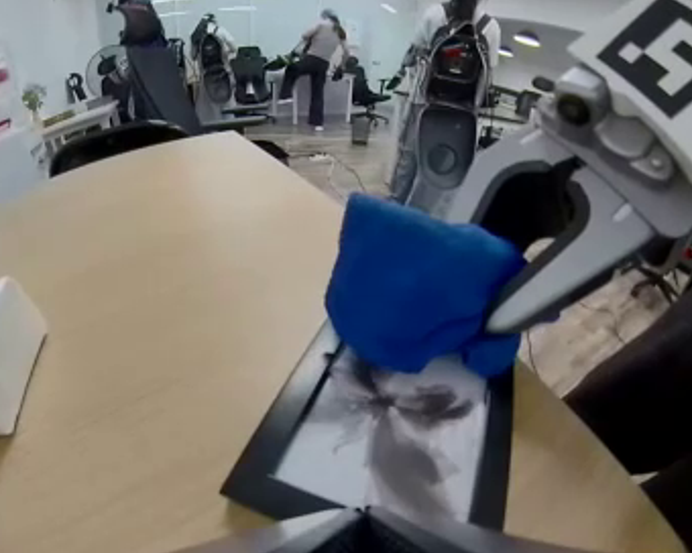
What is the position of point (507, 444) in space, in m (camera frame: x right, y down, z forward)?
(0.080, 0.077, 0.121)

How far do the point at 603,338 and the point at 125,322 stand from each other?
1.713 meters

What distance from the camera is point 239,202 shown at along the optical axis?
0.332 m

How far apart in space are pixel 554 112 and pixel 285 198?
0.882ft

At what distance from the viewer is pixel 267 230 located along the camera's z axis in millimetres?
282

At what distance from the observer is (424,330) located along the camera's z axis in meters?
0.136

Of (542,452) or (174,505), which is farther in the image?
(542,452)

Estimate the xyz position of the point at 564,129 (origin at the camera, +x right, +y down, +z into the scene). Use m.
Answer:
(0.108, -0.081, 0.137)

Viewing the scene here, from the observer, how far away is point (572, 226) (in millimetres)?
132

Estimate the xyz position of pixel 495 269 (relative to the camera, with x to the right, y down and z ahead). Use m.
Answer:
(0.073, -0.006, 0.144)

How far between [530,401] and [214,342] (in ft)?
0.622

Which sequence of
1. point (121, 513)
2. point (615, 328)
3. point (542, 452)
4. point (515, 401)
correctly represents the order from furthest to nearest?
point (615, 328) → point (515, 401) → point (542, 452) → point (121, 513)

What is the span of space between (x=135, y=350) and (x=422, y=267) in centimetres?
16.9

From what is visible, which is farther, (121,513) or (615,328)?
(615,328)

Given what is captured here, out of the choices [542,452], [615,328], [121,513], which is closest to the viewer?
[121,513]

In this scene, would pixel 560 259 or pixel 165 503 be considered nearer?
pixel 165 503

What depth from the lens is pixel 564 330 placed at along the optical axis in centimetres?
119.0

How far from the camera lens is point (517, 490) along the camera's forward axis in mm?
107

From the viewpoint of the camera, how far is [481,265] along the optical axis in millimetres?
139

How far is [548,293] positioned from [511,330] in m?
0.026

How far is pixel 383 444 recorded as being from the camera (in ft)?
0.388

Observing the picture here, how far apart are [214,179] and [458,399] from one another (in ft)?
1.268

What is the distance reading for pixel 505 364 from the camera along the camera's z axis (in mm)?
152
